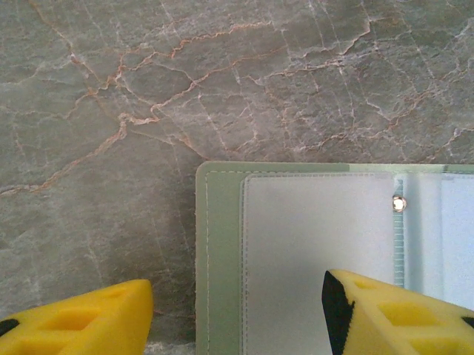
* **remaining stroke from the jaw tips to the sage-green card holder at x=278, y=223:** 2.4 cm
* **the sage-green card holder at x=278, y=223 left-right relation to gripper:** right
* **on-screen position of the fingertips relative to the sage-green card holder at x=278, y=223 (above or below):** below
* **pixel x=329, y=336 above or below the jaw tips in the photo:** below
